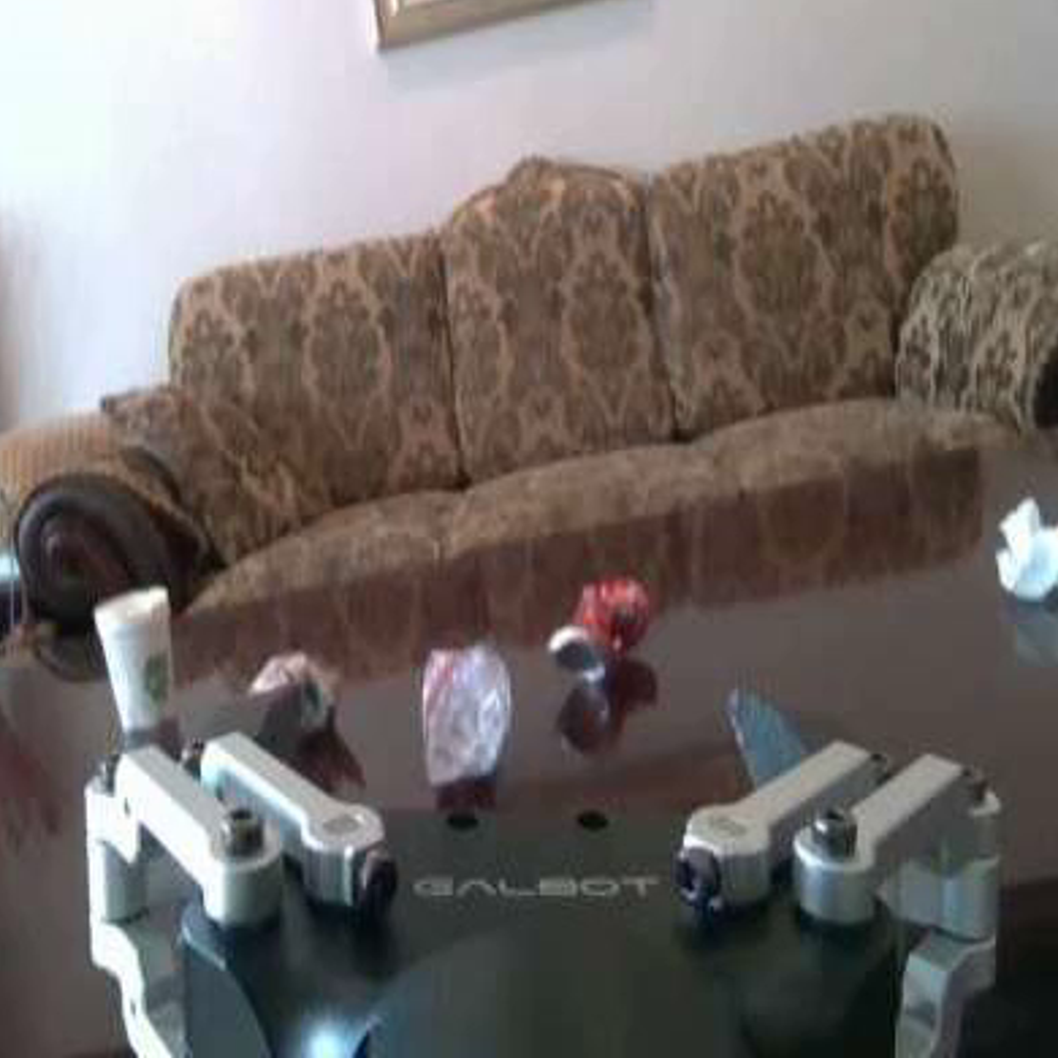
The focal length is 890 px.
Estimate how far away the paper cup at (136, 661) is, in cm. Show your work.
Real size ≈ 6.1 cm
Opposite edges: (106, 663), (171, 660)
Apparent size = √((171 − 106)² + (663 − 660)²) = 65 px
Distance from the camera = focal length × real size / apparent size = 890 × 6.1 / 65 = 83.5 cm
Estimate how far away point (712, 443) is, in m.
2.031
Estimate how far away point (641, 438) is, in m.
2.211
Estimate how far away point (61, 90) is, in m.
2.667
